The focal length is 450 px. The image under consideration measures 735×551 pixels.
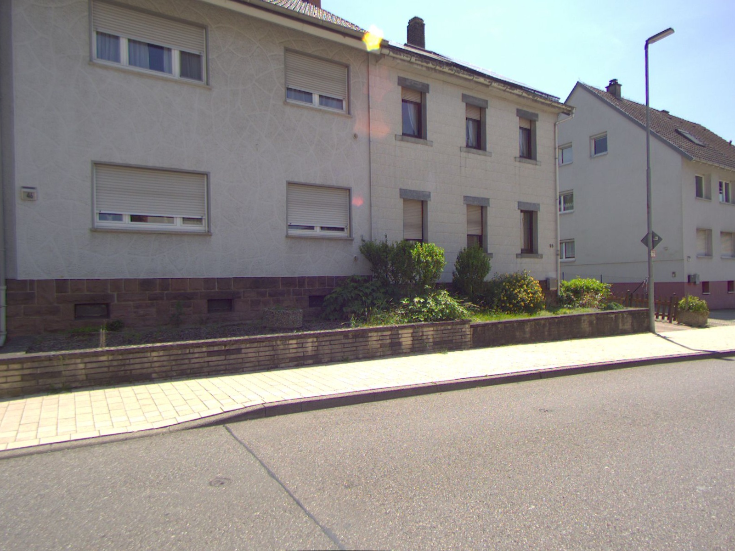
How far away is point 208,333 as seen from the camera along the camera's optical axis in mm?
7561

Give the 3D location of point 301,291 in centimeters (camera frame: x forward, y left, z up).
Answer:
(1089, 161, -36)

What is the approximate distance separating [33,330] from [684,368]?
11.3m

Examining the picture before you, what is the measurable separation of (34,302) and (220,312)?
339 centimetres

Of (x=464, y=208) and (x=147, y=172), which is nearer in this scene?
(x=147, y=172)

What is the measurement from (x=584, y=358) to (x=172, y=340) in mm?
6866

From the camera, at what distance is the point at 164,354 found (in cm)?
608

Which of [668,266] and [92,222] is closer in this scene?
[92,222]

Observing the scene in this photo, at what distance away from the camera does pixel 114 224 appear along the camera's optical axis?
8.72 metres

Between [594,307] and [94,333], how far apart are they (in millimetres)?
11887

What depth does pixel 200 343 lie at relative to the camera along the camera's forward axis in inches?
252

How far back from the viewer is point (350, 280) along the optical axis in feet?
34.4

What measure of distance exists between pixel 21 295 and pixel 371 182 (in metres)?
8.06

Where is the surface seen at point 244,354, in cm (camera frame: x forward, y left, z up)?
(675, 187, -115)

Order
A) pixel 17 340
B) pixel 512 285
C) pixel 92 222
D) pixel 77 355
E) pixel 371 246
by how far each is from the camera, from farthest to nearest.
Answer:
pixel 512 285 → pixel 371 246 → pixel 92 222 → pixel 17 340 → pixel 77 355

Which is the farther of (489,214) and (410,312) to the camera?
(489,214)

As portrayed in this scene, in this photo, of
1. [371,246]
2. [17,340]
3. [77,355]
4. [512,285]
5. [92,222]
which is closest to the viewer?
[77,355]

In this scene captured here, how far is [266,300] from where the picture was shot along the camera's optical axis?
10.4 meters

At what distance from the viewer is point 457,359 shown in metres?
7.79

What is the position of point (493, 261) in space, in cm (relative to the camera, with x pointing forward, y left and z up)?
(1475, -402, 42)

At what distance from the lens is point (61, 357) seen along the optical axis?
17.7ft

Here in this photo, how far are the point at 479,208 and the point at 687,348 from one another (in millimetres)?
6934

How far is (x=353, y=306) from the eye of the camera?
32.9ft
